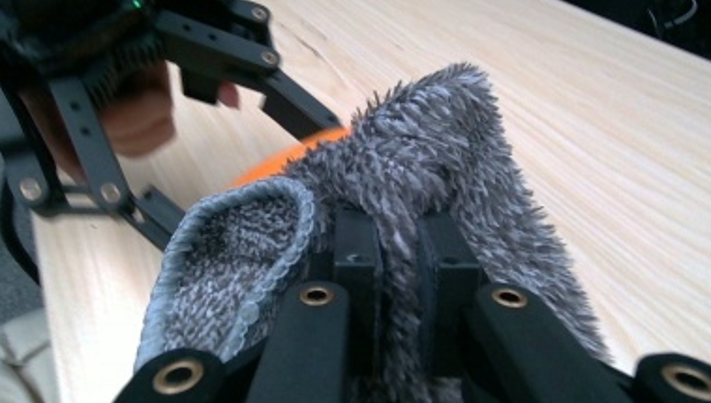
What's the distance from my viewpoint to the shaggy grey cloth at (439,152)?
[A] 15 cm
[B] 10 cm
Answer:
B
Which is the closer of the two, the point at (441,122) or the point at (691,85)?
[A] the point at (691,85)
[B] the point at (441,122)
Answer:
B
Guess how far the point at (539,197) is from the lens.
[A] 7 cm
[B] 14 cm
[C] 28 cm
Answer:
C
How far away from the viewer does the point at (507,30) sit?
[A] 23 cm
[B] 46 cm
Answer:
B
Give me the range from the camera to the point at (317,30).
[A] 45 cm
[B] 31 cm
Answer:
A
Distance from camera: which is greater, the point at (449,175) or the point at (10,313)?
[A] the point at (10,313)
[B] the point at (449,175)
Answer:
A
